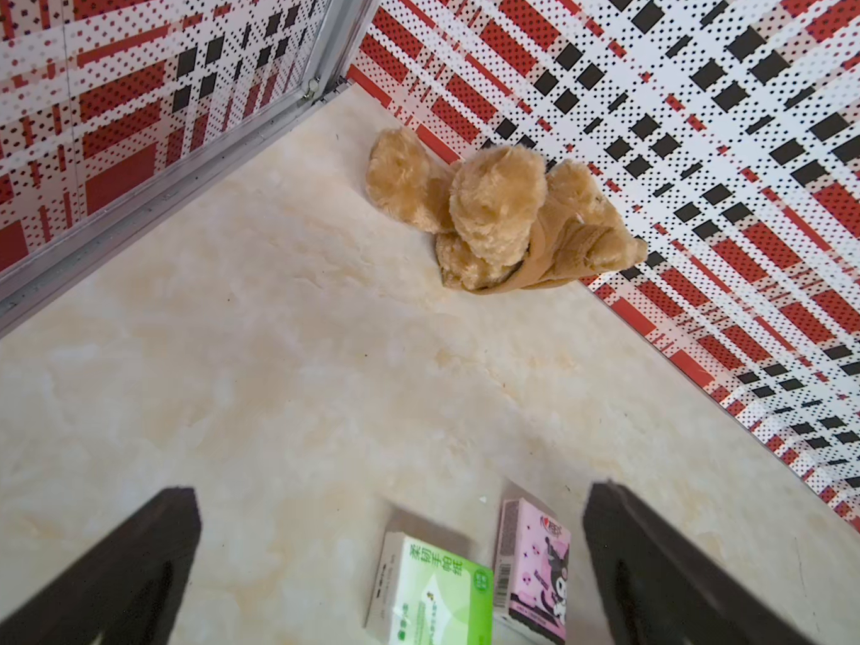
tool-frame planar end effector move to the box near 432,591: 2.7cm right and 19.8cm down.
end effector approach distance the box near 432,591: 8.6cm.
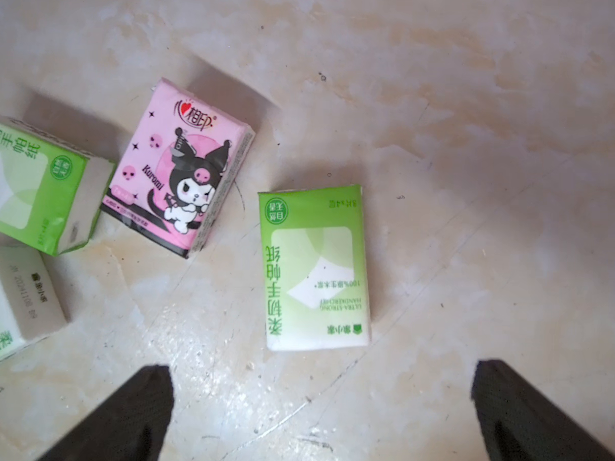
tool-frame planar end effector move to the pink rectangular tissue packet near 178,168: 7.1cm left and 2.3cm up.
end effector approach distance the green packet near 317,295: 6.4cm.
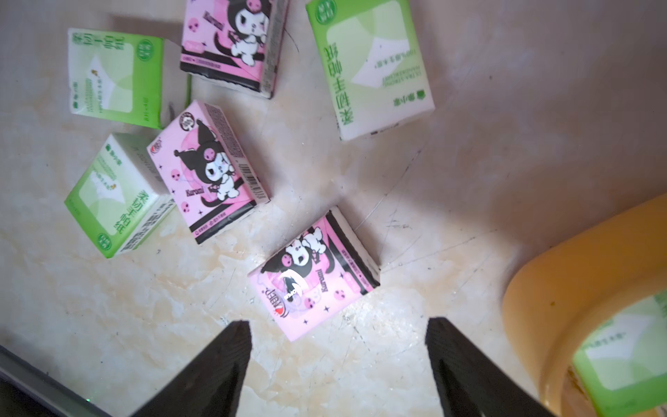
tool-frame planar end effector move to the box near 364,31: 1.5cm right and 11.0cm up.
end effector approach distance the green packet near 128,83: 10.6cm.
